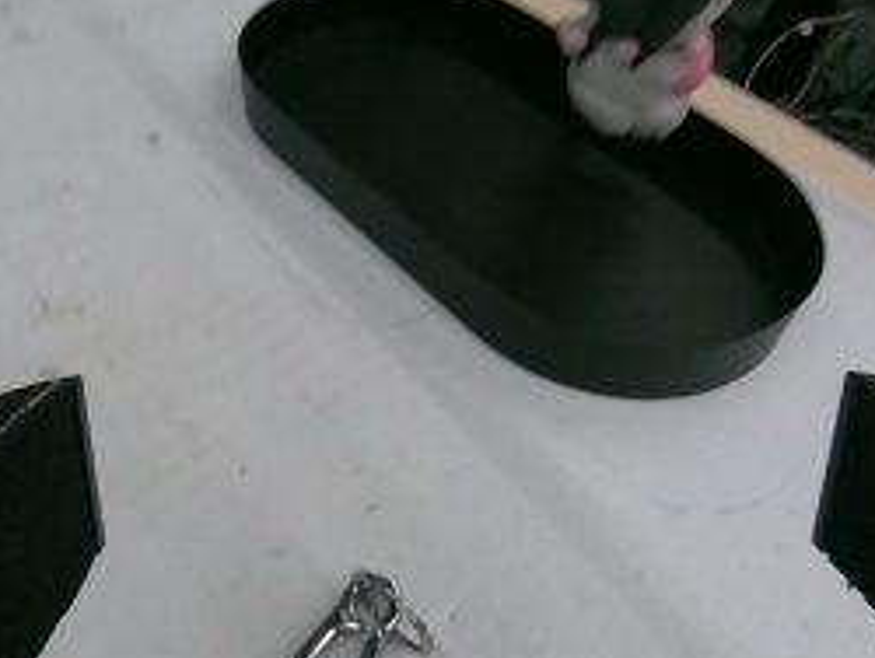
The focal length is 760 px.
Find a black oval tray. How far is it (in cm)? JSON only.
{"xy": [617, 257], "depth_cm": 32.2}
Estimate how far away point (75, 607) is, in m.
0.22
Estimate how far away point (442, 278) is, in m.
0.29
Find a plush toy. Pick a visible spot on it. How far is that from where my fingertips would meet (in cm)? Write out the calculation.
Where the fingertips would meet: at (434, 418), depth ~ 11.2 cm
Plush toy: at (638, 43), depth ~ 28.2 cm
Forward = object depth - fingertip depth = 28.2 - 11.2 = 17.0 cm
Right of the fingertips ~ 9.0 cm
Down from the fingertips ~ -13.0 cm
Straight-line distance = sqrt(forward**2 + right**2 + down**2) = sqrt(17.0**2 + 9.0**2 + (-13.0)**2) = 23.2 cm
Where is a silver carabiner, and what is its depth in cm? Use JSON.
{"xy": [372, 617], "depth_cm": 21.8}
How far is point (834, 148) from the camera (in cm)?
41.7
